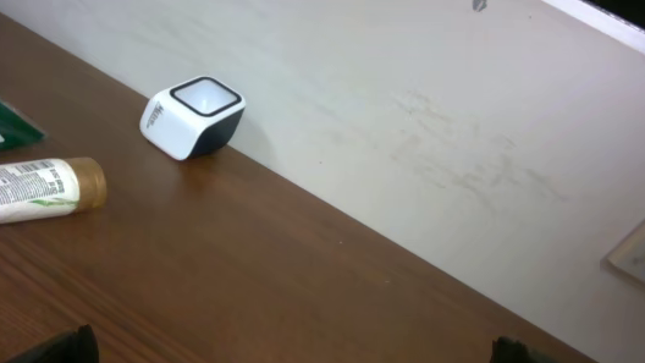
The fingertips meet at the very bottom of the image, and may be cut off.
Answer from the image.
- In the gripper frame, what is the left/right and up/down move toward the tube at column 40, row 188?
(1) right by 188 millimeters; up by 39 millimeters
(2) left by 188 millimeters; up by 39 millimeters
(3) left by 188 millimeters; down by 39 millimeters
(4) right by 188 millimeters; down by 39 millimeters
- 3
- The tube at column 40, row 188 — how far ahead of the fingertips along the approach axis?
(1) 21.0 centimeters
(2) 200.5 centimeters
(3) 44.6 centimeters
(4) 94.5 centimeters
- 1
